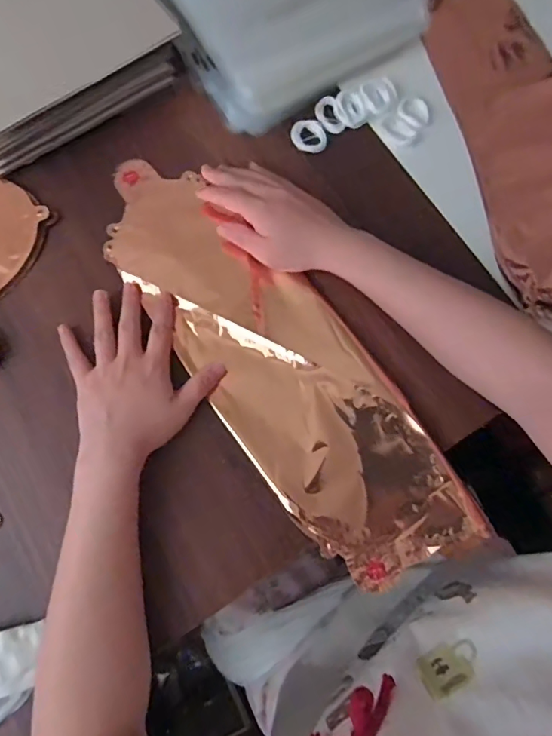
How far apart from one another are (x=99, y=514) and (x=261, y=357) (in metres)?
0.175

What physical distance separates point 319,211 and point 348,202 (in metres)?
0.067

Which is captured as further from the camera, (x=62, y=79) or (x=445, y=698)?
(x=62, y=79)

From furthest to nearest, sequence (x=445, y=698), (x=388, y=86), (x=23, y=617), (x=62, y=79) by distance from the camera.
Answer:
(x=388, y=86), (x=62, y=79), (x=23, y=617), (x=445, y=698)

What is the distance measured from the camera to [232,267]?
434 mm

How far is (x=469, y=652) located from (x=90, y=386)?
0.330 m

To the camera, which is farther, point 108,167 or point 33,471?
point 108,167

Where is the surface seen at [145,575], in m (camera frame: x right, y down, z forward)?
(-0.100, 0.159, 0.365)

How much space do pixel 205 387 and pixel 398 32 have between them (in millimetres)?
400

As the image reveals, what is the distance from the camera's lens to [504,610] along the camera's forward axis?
30.4 centimetres

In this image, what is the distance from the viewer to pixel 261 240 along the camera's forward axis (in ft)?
1.335

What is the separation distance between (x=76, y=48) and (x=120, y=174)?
0.355ft

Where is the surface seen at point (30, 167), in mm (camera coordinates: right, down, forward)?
(-232, -189, 449)

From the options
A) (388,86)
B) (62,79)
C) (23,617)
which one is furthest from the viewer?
(388,86)

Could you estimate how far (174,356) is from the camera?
0.413 m

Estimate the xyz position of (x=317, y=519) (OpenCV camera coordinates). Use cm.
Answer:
(3.3, 12.3, 38.6)

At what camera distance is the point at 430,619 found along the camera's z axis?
0.337 meters

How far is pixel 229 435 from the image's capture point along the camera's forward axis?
0.399 m

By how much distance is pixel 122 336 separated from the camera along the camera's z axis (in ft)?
1.309

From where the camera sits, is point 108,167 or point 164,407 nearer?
point 164,407

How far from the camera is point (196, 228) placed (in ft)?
1.449

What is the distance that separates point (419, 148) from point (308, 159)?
10.8cm

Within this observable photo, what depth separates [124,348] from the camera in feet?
1.297
